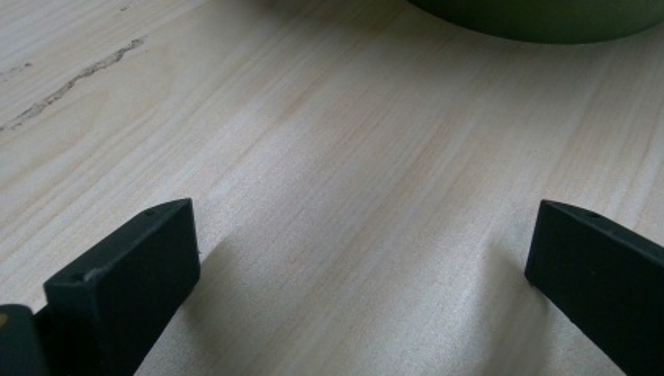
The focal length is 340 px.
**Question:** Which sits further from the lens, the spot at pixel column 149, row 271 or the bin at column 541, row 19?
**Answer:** the bin at column 541, row 19

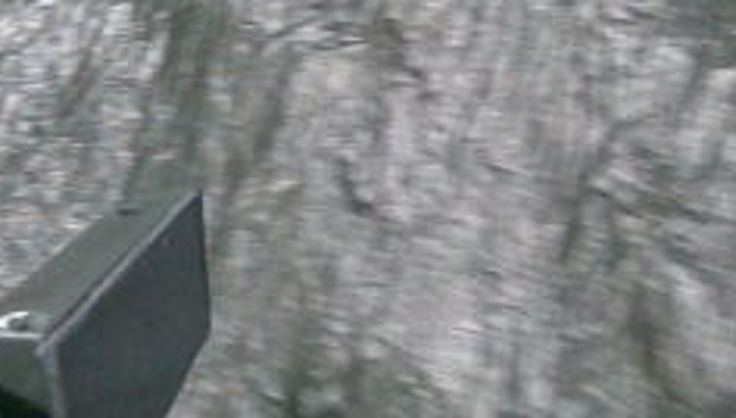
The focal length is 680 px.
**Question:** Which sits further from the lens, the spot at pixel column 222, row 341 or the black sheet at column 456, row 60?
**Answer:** the black sheet at column 456, row 60

